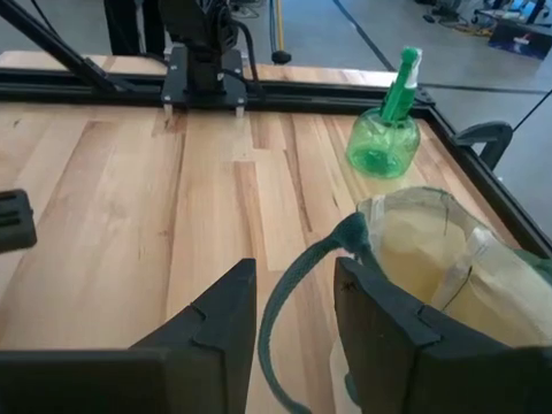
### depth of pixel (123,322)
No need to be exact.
approx. 30 cm

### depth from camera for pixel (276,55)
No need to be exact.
approx. 117 cm

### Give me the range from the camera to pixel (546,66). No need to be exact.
approx. 334 cm

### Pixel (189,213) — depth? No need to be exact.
approx. 40 cm

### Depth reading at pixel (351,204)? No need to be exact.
approx. 45 cm

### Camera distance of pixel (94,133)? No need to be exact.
approx. 49 cm

